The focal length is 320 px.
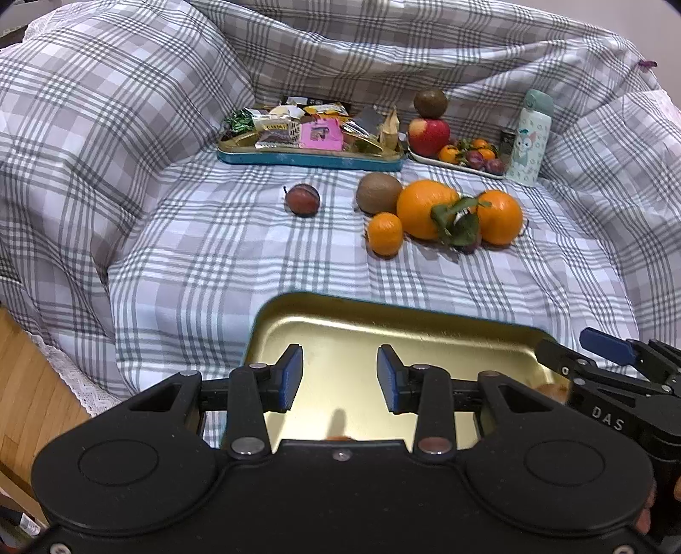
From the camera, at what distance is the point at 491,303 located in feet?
1.006

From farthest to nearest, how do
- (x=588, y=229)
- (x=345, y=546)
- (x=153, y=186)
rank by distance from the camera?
(x=588, y=229) > (x=153, y=186) > (x=345, y=546)

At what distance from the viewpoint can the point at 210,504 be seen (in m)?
0.042

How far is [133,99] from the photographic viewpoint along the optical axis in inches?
11.59

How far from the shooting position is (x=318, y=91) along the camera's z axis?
569mm

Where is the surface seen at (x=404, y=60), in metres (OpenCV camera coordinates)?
(0.109, -0.390, 0.466)

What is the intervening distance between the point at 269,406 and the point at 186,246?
0.916 feet

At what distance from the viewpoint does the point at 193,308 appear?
273mm

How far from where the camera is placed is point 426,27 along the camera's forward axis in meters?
0.447

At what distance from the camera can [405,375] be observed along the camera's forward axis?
10.6 cm

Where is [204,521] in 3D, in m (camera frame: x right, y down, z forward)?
(-0.023, 0.041, 0.038)

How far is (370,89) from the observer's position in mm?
563

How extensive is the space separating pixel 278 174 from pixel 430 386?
421mm

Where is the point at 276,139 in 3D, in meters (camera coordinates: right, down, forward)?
(-0.100, -0.208, 0.439)

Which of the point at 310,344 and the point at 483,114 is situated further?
the point at 483,114

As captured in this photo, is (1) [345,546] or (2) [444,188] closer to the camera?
(1) [345,546]

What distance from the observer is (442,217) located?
31.1 centimetres

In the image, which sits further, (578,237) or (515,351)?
(578,237)

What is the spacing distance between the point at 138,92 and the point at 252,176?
0.215 meters

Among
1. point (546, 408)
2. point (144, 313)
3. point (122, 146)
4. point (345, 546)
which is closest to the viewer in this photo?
point (345, 546)

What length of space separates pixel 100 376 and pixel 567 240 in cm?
72.0

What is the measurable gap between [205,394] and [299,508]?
0.058 m

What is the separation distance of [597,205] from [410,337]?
42.6 cm
